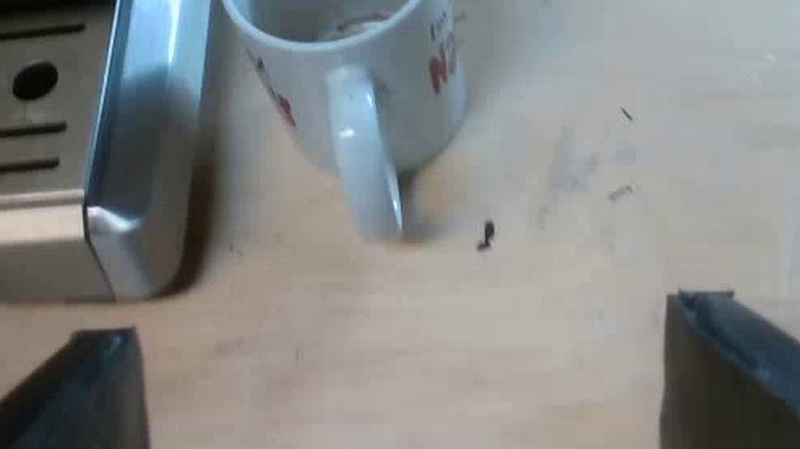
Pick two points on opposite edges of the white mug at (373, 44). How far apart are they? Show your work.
Actual span ≈ 7.7 cm
Endpoints: (270, 96), (450, 6)
Apparent span = √((450 − 270)² + (96 − 6)²) = 201 px
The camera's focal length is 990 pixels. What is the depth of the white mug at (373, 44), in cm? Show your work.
Depth = focal length × actual span / apparent span = 990 × 7.7 / 201 = 37.9 cm
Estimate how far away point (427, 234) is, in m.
0.397
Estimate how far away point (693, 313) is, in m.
0.105
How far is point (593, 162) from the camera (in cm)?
40.1
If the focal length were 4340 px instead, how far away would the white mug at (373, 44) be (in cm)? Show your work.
Depth = focal length × actual span / apparent span = 4340 × 7.7 / 201 = 166.3 cm
